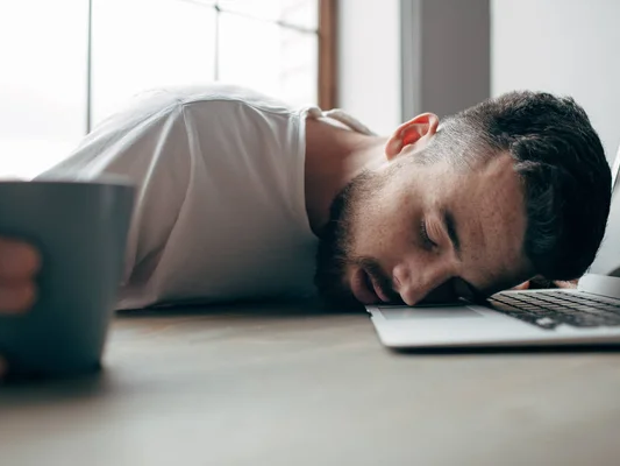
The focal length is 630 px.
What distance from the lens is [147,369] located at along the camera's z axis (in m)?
0.43

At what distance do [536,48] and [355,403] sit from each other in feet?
4.72

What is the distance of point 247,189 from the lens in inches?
35.6

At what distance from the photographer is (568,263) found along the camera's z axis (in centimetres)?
79

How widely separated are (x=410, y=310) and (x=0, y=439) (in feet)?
1.73

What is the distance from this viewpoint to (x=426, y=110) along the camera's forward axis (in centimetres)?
175

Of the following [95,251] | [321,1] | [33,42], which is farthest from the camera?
[321,1]

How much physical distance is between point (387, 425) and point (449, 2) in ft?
5.55

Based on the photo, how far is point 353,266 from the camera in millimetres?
885

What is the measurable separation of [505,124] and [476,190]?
15 centimetres

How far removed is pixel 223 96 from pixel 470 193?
1.34 ft

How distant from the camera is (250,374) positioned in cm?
41

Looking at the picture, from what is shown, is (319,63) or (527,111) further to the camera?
(319,63)

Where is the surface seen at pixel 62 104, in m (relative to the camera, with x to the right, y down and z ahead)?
(-0.56, -0.29, 1.44)

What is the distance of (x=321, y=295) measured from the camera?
37.7 inches

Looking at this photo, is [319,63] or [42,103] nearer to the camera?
[42,103]

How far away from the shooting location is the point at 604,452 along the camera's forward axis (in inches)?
10.5

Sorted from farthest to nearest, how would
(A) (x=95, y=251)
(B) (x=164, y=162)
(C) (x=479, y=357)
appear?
(B) (x=164, y=162), (C) (x=479, y=357), (A) (x=95, y=251)

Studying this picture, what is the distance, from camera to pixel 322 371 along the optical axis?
42cm

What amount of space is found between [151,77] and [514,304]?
1.12m

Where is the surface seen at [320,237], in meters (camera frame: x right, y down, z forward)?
(0.02, 0.01, 0.99)

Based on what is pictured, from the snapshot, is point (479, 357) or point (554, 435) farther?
point (479, 357)

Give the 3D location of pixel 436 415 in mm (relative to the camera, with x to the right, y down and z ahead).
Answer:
(66, 94, 322)
